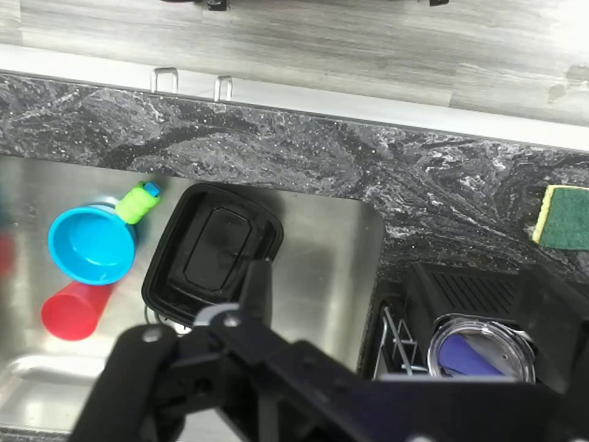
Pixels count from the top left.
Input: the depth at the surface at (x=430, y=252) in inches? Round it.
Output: Around 21 inches.
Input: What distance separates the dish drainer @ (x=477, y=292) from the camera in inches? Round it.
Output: Close to 17 inches.
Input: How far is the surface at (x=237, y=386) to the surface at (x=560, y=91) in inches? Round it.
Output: 27 inches or so.
